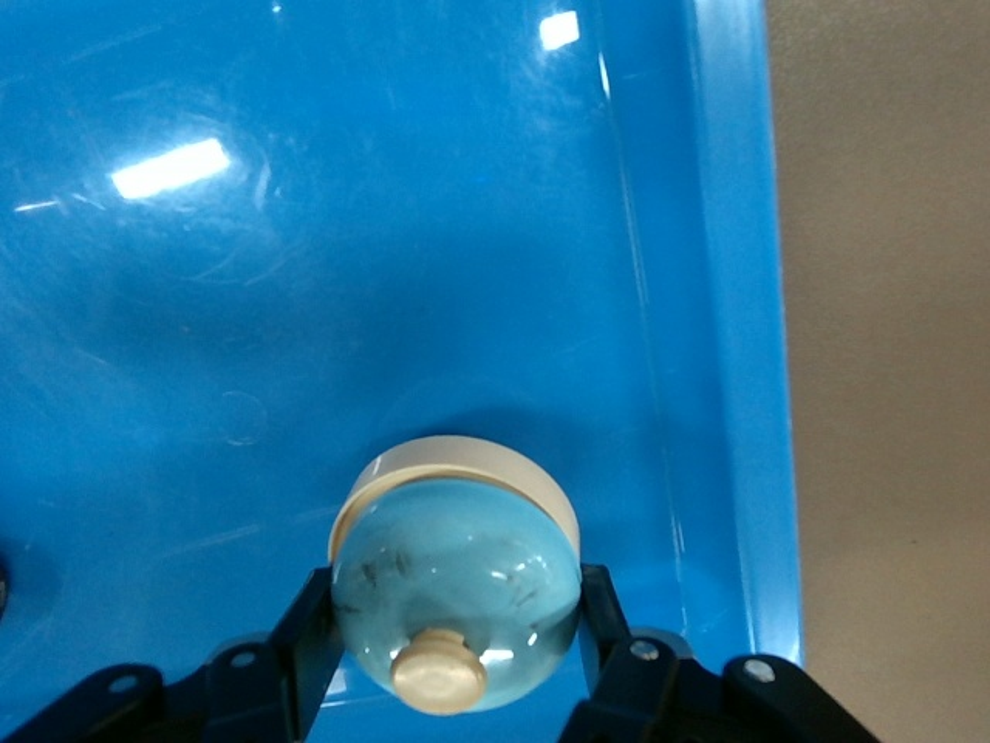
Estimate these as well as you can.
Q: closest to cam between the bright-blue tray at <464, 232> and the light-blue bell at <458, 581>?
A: the light-blue bell
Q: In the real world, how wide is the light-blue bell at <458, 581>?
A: about 55 mm
